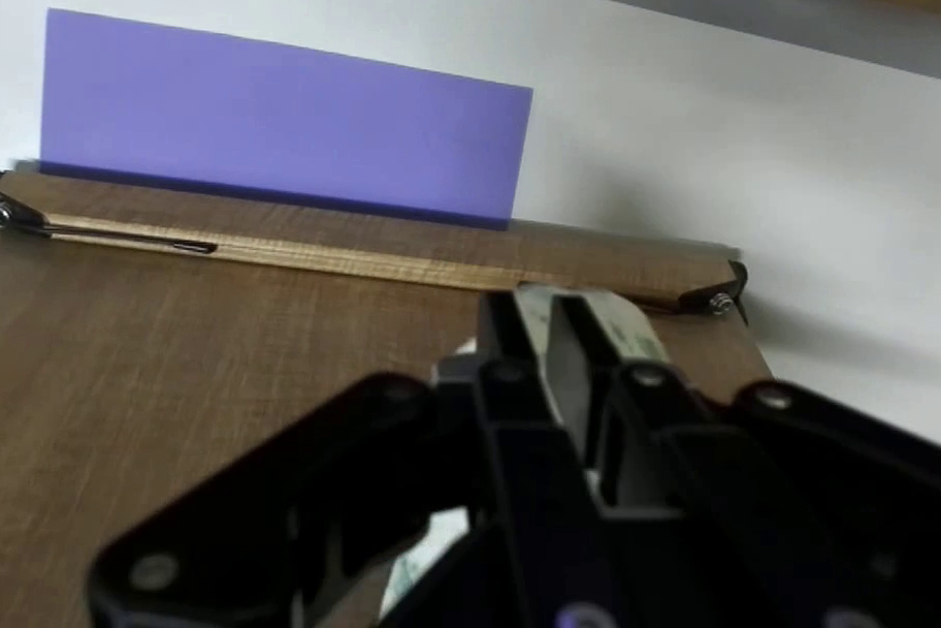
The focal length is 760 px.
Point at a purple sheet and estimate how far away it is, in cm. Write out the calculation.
Pixel: (184, 104)
Opposite edges: (44, 86), (520, 157)
Span in pixels = √((520 − 44)² + (157 − 86)²) = 481 px
True span ≈ 25.7 cm
Distance = focal length × true span / span in pixels = 760 × 25.7 / 481 = 40.6 cm
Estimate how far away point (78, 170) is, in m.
0.410
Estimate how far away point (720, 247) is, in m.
0.432
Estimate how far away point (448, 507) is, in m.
0.126
